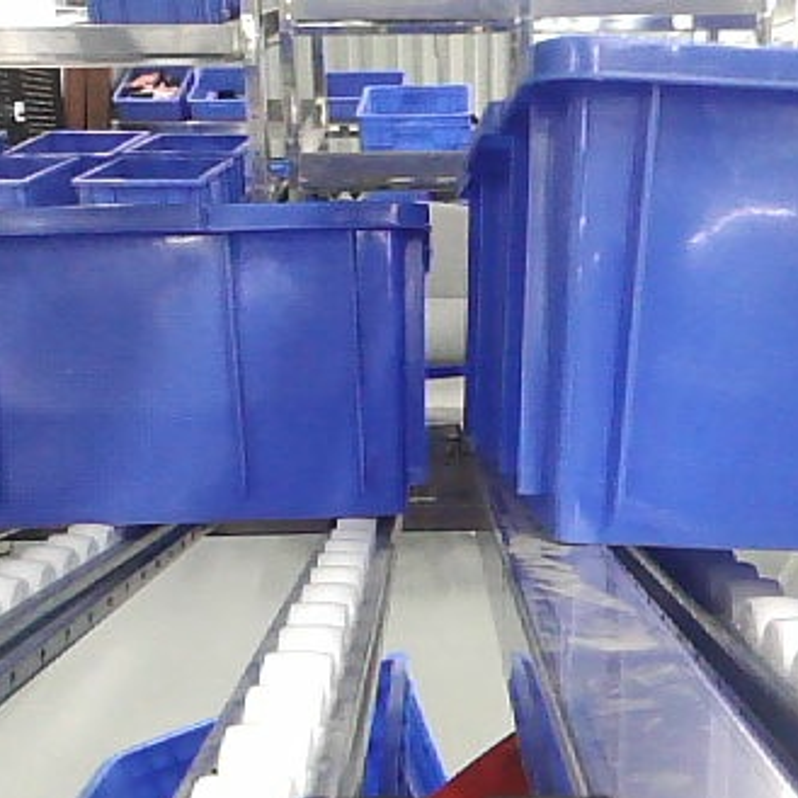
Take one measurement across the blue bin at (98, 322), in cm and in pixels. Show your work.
True size ≈ 16.6 cm
Opposite edges: (95, 206), (105, 519)
Apparent size = √((105 − 95)² + (519 − 206)²) = 313 px
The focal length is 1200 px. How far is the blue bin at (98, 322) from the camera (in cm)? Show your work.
Distance from the camera = focal length × true size ÷ apparent size = 1200 × 16.6 ÷ 313 = 63.6 cm
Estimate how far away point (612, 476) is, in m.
0.452
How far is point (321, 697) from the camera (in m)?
0.350
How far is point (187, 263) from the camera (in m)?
0.626
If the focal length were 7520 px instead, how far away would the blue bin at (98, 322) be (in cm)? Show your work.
Distance from the camera = focal length × true size ÷ apparent size = 7520 × 16.6 ÷ 313 = 398.8 cm
